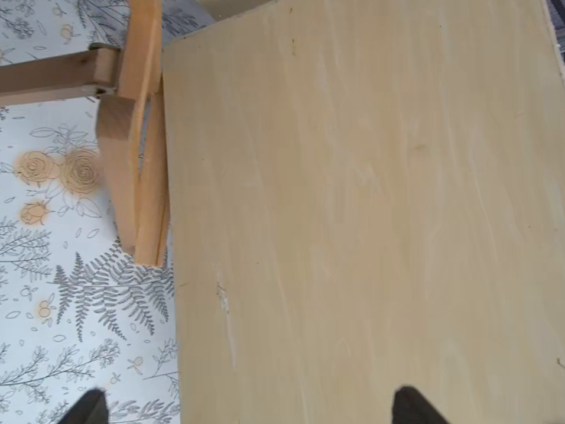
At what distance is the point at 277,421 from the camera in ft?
0.975

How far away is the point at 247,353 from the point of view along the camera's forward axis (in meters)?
0.308

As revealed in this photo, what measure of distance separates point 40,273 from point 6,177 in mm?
86

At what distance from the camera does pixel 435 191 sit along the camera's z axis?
274 millimetres

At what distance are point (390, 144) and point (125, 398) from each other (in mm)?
340

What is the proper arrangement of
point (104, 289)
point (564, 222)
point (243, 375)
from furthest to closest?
1. point (104, 289)
2. point (243, 375)
3. point (564, 222)

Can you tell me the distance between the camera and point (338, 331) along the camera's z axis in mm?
288

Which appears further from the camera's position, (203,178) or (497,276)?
(203,178)

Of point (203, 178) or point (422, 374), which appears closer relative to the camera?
point (422, 374)

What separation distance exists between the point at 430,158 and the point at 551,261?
8.7 centimetres

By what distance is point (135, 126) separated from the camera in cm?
17.2

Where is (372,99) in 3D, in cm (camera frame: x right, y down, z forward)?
(6.3, -7.7, 29.1)

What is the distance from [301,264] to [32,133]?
26.7 cm

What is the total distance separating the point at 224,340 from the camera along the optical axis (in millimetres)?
315

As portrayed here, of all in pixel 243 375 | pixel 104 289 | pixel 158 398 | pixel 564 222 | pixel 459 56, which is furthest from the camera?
pixel 158 398

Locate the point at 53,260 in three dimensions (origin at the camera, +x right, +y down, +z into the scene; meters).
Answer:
(-0.213, 0.041, 0.355)

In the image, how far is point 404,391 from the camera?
0.325 feet

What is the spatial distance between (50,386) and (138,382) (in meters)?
0.085

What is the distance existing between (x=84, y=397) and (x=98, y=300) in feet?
1.076

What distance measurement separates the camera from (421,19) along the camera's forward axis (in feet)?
0.931

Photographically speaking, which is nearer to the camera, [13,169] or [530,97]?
[530,97]

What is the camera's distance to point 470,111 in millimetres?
269

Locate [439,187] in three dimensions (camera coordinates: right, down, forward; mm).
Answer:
(102, -16, 273)
